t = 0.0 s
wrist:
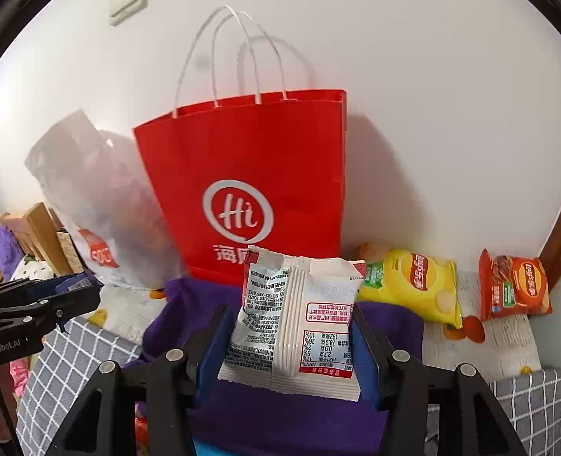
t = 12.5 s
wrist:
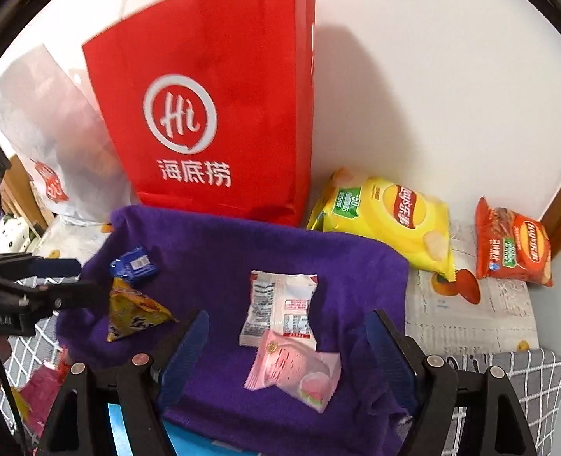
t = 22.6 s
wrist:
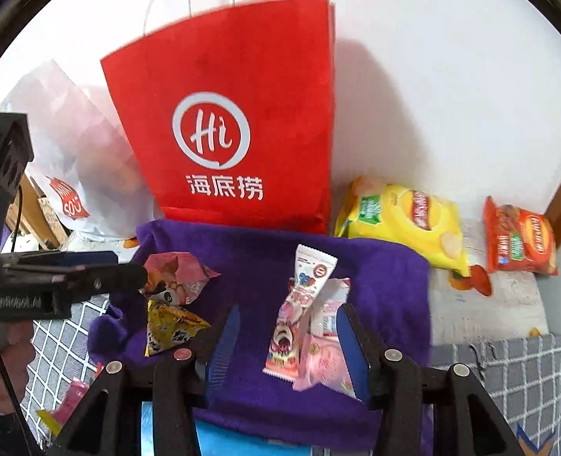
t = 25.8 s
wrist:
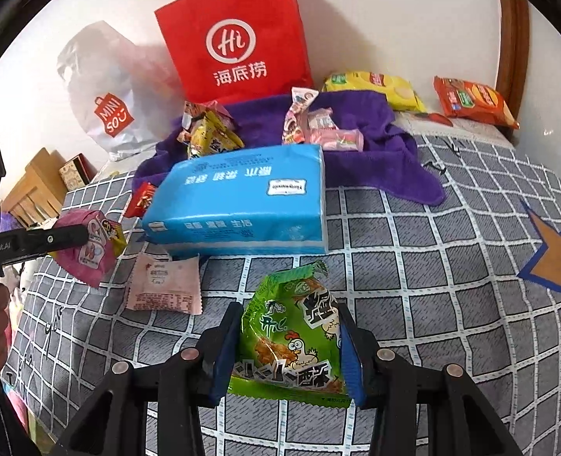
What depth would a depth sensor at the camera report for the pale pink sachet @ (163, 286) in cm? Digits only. 18.5
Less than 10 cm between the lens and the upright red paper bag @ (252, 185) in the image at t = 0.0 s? no
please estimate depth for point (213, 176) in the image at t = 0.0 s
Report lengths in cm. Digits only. 24.0
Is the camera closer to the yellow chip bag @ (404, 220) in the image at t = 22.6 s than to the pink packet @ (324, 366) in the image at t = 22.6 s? no
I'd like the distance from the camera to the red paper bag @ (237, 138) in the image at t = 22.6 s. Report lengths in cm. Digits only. 20.9
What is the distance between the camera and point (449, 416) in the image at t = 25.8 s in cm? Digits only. 3.9
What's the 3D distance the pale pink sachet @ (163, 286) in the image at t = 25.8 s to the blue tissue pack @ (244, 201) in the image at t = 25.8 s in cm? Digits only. 10.3
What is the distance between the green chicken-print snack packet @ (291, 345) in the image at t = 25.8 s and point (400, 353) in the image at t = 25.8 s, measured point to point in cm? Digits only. 9.4
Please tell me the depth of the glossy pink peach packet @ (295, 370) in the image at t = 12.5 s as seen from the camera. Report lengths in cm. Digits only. 16.5
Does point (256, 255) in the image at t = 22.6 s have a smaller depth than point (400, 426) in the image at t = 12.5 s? no
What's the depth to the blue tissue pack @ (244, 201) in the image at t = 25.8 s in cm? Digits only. 17.0
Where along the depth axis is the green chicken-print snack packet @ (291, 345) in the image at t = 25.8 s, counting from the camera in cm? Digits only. 8.5
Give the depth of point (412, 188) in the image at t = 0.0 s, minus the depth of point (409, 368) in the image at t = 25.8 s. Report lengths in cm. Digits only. 24.4
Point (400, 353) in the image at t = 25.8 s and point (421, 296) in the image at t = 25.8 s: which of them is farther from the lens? point (421, 296) in the image at t = 25.8 s
